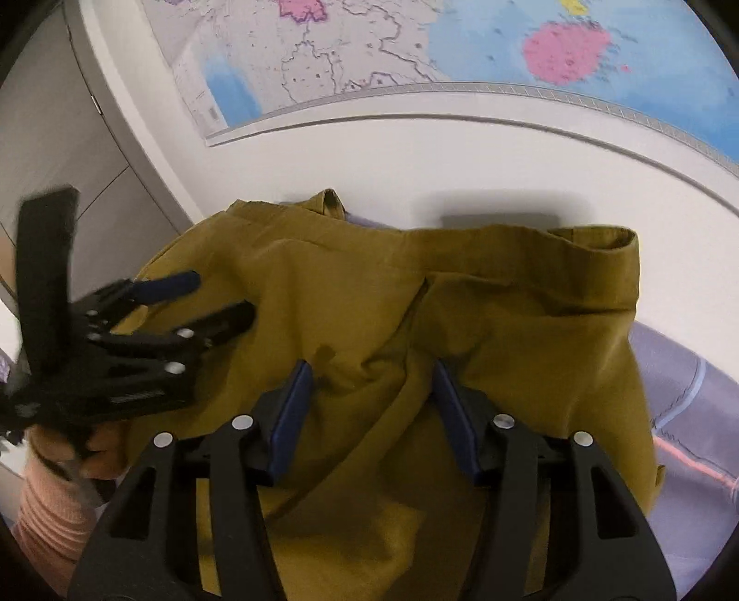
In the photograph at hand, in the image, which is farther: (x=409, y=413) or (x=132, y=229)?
(x=132, y=229)

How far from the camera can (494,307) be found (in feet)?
0.366

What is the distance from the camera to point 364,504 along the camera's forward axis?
0.282 feet

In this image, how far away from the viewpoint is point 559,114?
0.230 feet

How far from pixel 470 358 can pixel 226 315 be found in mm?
135

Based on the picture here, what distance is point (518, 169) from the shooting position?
10.9 cm

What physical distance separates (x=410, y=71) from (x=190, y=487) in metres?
0.182

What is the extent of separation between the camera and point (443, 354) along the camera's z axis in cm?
11.5

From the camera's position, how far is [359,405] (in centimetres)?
11.5

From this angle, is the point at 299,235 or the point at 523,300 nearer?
the point at 523,300

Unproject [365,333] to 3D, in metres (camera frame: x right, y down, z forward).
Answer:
(-0.002, 0.014, 0.130)

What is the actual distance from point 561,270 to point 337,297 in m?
0.105

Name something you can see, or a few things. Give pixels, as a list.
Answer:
- pink ribbed sleeve [51, 513]

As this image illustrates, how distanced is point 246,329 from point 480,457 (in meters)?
0.144

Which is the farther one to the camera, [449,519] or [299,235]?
[299,235]

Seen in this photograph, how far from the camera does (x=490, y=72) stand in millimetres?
77

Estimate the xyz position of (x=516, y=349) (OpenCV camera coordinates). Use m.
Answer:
(0.058, 0.018, 0.100)

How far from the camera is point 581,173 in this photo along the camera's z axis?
0.085 meters
